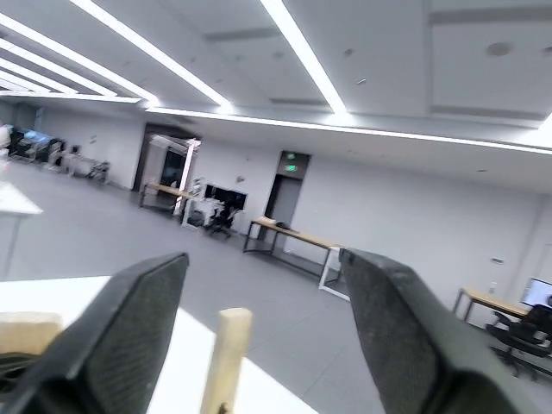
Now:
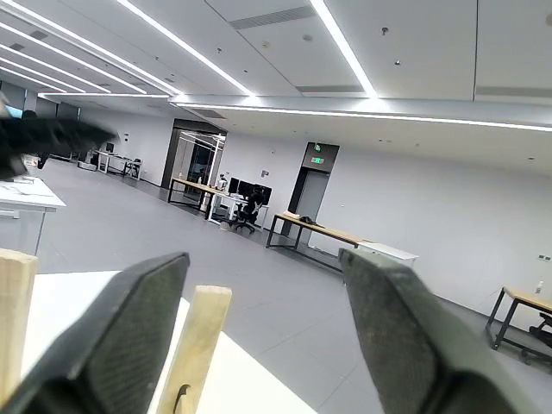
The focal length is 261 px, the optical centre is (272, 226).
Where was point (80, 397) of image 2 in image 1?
on the gripper
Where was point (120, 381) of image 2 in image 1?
on the gripper
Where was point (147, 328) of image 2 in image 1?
on the gripper
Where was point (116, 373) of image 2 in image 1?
on the gripper
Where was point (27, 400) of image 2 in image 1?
on the gripper
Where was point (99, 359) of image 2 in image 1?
on the gripper
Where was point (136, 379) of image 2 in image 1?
on the gripper
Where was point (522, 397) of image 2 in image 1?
on the gripper
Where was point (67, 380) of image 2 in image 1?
on the gripper
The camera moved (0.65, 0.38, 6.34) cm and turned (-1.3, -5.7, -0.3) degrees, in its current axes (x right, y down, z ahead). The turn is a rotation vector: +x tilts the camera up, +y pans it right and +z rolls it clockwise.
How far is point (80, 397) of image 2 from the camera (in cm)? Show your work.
Match in image 1: it moves with the camera, so can't triangulate
Depth ≈ 4.9 cm
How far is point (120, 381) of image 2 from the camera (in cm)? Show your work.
Match in image 1: it moves with the camera, so can't triangulate
Depth ≈ 5.9 cm
